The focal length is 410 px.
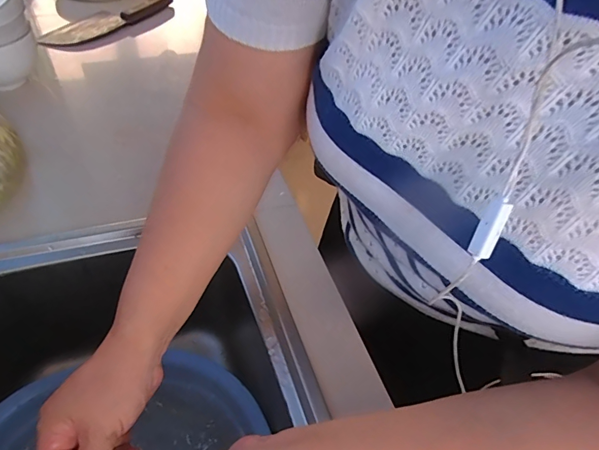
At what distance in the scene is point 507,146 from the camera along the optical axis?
20.6cm

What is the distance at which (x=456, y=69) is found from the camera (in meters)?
0.205

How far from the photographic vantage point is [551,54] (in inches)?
7.09

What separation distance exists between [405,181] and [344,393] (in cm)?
19.1

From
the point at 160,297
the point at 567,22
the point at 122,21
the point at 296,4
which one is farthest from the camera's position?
the point at 122,21

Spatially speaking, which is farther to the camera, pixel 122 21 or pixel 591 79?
pixel 122 21

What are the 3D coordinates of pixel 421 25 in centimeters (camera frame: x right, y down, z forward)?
(5.4, -9.0, 21.1)

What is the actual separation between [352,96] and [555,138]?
10.2 centimetres

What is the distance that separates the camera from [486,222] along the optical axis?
0.192m

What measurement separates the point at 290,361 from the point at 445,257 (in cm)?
16.3

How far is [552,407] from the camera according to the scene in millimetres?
229

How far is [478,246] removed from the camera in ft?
0.636

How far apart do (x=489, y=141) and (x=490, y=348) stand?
8.70 inches

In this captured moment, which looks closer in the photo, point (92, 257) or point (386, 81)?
point (386, 81)

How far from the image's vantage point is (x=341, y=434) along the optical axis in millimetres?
236

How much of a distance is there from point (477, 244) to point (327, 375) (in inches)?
8.15

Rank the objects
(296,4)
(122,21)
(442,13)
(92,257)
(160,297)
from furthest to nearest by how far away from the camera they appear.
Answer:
(122,21) → (92,257) → (160,297) → (296,4) → (442,13)

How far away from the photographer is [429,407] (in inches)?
10.24

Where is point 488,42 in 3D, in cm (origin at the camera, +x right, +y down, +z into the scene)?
(7.7, -7.4, 19.4)

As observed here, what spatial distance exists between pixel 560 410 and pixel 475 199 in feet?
0.399

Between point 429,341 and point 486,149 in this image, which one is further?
point 429,341

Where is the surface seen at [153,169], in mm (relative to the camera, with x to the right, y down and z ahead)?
(-182, -66, 493)

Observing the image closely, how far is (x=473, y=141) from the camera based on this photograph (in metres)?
0.215
